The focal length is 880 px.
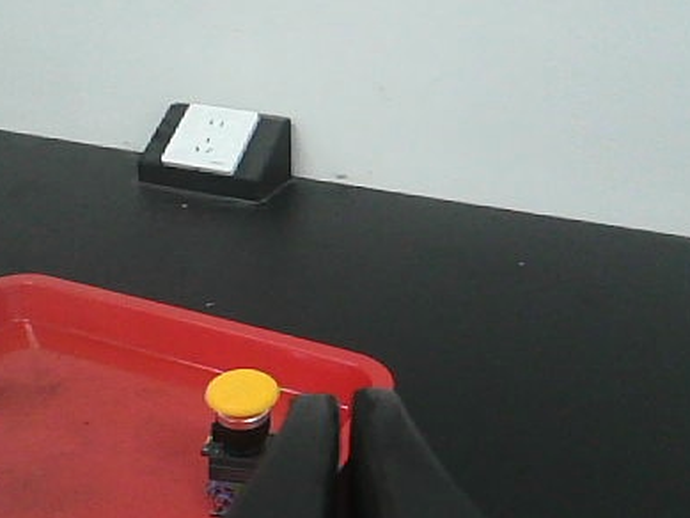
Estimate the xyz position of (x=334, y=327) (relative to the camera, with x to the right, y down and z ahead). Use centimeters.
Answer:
(-0.8, 5.3, 68.6)

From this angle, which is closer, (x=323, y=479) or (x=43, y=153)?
(x=323, y=479)

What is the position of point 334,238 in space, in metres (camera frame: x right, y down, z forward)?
(-0.010, -0.019, 0.839)

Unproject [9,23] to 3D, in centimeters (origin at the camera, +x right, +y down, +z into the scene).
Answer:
(-39.9, -28.0, 104.7)

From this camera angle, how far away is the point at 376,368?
572 millimetres

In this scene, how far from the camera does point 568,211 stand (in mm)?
899

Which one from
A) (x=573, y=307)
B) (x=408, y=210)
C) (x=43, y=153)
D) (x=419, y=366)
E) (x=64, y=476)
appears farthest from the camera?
(x=43, y=153)

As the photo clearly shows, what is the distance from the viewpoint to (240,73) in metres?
0.97

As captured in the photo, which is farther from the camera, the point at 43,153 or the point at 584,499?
the point at 43,153

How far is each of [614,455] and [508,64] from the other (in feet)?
1.43

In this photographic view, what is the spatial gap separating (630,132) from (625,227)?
98 millimetres

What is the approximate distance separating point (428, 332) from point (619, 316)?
0.16 meters

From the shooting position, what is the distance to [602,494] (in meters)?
0.52

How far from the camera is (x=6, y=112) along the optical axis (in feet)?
3.62

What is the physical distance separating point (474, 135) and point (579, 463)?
1.437 ft

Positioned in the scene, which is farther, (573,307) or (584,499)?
(573,307)

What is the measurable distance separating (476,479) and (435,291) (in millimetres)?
240

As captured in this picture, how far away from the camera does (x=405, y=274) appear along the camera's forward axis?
0.77m

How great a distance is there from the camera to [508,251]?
2.704 feet

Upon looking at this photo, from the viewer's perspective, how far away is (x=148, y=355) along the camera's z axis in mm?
632

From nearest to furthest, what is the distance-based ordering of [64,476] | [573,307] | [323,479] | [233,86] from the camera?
[323,479] → [64,476] → [573,307] → [233,86]

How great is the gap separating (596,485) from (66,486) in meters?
0.31

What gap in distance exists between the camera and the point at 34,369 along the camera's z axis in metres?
0.61
